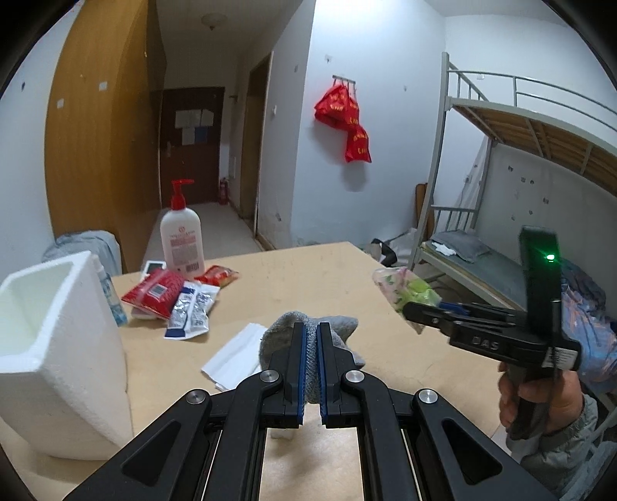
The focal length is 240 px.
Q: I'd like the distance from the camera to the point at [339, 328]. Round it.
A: 14 centimeters
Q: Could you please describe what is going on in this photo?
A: A black gripper is reaching over a table towards a crumpled grey cloth, while a hand on the right holds another black device with a green light near a colourful packet. Also on the table are a white box, a bottle with a red pump and several small packets. Behind it are a bunk bed, red bags hanging on the wall and a dark door.
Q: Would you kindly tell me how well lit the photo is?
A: Fairly bright and clear
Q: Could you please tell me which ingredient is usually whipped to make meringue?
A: Egg whites
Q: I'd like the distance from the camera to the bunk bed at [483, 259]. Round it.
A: 144 centimeters
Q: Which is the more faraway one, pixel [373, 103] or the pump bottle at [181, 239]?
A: pixel [373, 103]
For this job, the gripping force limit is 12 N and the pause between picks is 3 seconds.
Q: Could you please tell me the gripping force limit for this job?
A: 12 N
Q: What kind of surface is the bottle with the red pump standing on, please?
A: It is standing on a pale wooden table.
